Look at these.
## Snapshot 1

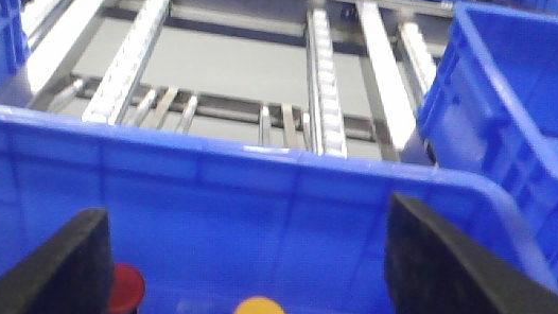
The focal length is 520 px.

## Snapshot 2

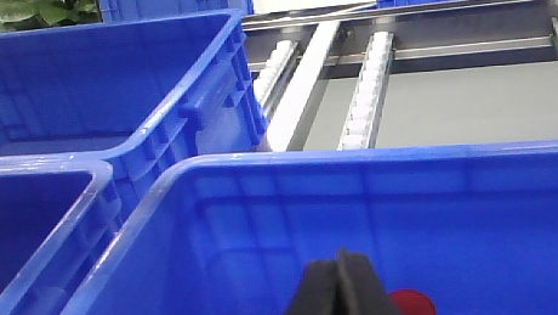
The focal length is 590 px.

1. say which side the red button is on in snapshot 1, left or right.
left
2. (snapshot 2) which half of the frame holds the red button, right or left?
right
